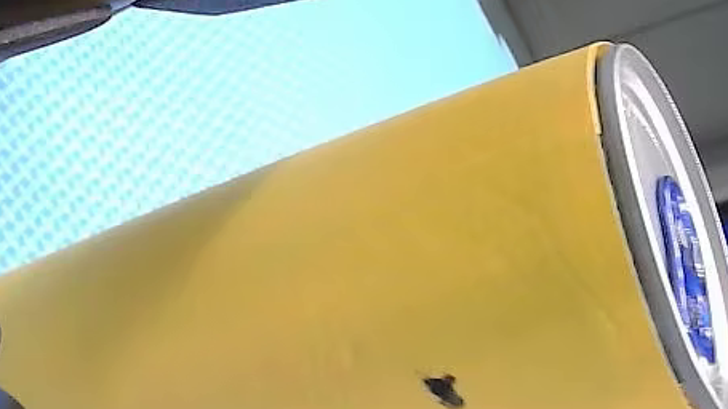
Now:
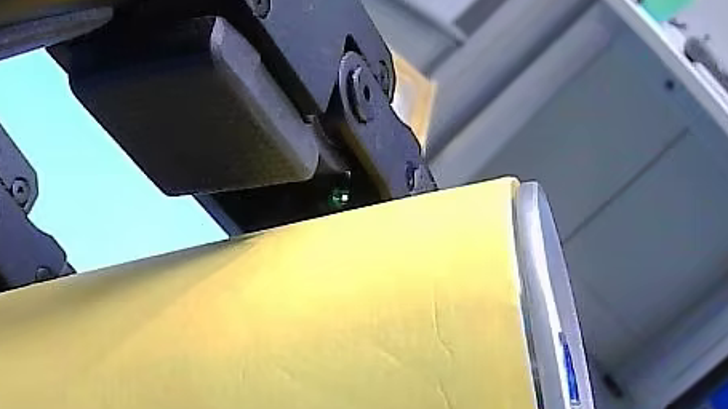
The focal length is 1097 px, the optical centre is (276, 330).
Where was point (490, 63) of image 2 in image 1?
out of view
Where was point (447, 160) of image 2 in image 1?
out of view
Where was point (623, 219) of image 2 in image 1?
[651, 49]
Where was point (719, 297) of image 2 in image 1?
[716, 153]
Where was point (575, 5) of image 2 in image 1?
out of view
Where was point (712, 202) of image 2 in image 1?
out of view
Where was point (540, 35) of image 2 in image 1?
out of view
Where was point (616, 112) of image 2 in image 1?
out of view
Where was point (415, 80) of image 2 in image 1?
out of view
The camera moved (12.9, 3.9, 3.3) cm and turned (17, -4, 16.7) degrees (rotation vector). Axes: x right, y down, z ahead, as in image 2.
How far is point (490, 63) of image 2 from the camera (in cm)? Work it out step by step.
Match in image 1: out of view, so can't triangulate
Depth ≈ 225.9 cm
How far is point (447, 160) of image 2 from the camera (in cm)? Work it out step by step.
Match in image 1: out of view, so can't triangulate
Depth ≈ 164.6 cm
